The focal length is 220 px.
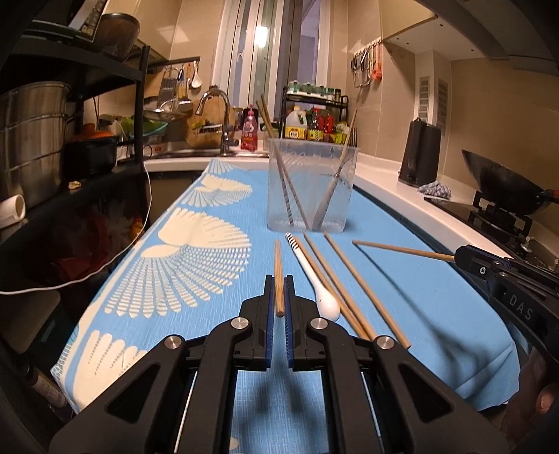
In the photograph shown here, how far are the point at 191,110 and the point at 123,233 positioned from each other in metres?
0.82

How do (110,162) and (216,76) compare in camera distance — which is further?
(216,76)

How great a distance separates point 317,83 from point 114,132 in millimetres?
1319

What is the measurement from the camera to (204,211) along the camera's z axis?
0.41 m

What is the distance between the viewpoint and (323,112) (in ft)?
3.82

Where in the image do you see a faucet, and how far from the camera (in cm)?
(226, 121), 108.6 cm

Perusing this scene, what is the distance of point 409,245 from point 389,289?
158 millimetres

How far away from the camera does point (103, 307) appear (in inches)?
6.03

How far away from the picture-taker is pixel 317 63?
115.8 cm

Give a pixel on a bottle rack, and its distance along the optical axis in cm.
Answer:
(316,101), 112.0 cm

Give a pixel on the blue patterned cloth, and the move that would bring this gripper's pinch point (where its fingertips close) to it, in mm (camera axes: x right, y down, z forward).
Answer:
(196, 244), offset (-121, -9, 165)

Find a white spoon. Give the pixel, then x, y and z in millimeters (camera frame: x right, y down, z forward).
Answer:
(317,284), at (41, 63, 229)

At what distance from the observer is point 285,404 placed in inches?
4.41

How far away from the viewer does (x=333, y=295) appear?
219 millimetres

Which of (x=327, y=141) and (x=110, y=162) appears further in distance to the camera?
(x=327, y=141)

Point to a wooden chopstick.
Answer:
(278, 272)

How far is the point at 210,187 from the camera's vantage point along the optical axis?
54.7 cm

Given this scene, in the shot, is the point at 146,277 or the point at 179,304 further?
the point at 146,277

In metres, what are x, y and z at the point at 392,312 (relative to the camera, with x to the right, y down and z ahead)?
(0.123, 0.093, 0.200)

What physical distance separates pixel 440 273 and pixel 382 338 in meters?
0.30

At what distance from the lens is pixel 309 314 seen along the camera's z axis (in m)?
0.09

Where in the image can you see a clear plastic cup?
(313, 189)

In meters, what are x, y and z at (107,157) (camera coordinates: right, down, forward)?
(-0.585, -0.236, 0.524)
